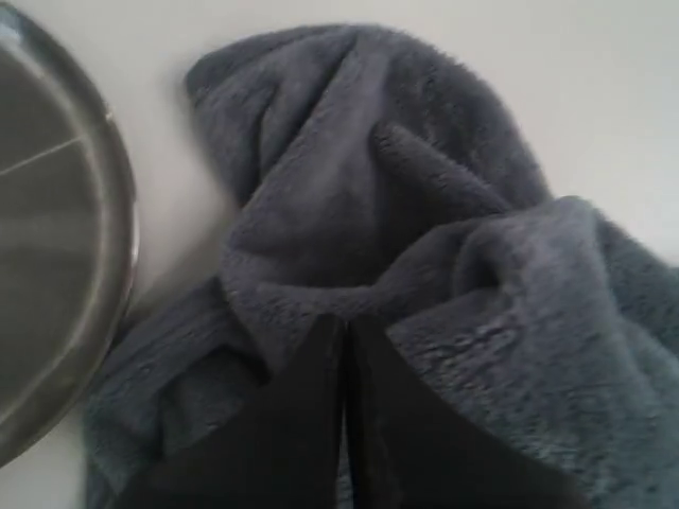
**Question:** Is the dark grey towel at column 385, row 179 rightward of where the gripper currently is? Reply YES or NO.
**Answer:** YES

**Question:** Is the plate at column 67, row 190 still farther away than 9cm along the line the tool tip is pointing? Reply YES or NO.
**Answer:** YES

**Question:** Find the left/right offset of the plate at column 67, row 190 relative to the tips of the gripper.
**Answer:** Around 12.8cm left.

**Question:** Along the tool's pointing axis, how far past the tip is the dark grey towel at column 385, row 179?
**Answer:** Something like 13.6cm.

